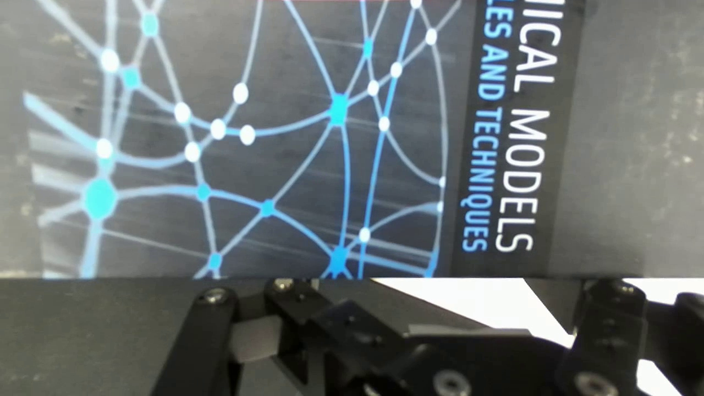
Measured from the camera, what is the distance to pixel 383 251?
0.348ft

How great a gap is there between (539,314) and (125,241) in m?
0.203

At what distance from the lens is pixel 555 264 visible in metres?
0.108

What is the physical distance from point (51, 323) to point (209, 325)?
0.139 m

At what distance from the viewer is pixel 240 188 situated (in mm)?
101

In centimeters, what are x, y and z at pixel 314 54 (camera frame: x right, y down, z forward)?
(-0.8, -3.5, 9.3)

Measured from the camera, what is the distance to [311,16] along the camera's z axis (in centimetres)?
9.1

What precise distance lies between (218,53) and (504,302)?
18.5 cm

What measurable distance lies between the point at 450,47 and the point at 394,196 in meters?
0.040

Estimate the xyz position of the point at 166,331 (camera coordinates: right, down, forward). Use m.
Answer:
(-0.090, 0.067, 0.189)

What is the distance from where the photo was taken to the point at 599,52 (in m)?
0.095

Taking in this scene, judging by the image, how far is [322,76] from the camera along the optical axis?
9.5cm

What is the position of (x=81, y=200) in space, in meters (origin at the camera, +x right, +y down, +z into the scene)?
(-0.071, 0.001, 0.101)

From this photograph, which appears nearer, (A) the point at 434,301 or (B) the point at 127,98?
(B) the point at 127,98

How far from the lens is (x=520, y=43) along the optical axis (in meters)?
0.094

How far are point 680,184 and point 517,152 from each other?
0.152 ft

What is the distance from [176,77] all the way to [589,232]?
0.387ft

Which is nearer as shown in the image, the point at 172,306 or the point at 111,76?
the point at 111,76

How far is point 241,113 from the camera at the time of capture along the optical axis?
9.6 centimetres

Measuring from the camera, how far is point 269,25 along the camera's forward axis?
0.300ft

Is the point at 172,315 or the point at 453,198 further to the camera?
the point at 172,315
